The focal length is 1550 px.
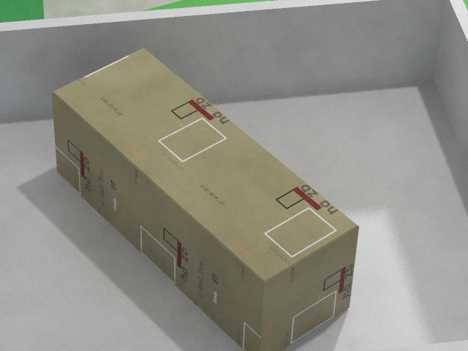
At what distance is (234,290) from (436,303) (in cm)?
13.0

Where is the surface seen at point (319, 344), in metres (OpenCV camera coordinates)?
(0.048, 0.096, 0.877)

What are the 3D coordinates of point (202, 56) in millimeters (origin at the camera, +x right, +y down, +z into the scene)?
(-20, -77, 1000)

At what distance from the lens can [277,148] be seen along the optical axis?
0.994 metres

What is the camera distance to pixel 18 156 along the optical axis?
982 mm

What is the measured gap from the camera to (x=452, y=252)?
93.2 centimetres

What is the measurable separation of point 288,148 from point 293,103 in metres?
0.044

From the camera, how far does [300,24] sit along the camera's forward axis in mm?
995

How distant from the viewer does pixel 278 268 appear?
2.707ft

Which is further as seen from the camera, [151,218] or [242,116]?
[242,116]

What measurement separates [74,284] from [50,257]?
0.089 feet

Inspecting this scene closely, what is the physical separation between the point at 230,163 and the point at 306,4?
0.154m

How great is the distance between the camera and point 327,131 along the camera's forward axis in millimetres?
1008

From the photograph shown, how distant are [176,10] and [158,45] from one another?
26mm

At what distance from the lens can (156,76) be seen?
3.072ft

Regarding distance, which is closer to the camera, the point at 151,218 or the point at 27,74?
the point at 151,218

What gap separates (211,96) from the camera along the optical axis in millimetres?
1024

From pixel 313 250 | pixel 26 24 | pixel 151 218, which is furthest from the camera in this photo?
pixel 26 24

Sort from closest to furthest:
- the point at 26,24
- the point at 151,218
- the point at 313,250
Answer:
the point at 313,250, the point at 151,218, the point at 26,24

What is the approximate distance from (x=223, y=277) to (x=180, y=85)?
0.454 ft

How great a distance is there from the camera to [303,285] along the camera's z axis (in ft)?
2.778

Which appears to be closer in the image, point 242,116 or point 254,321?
point 254,321

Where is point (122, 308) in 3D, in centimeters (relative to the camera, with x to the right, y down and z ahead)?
(-6.4, 7.7, 89.2)
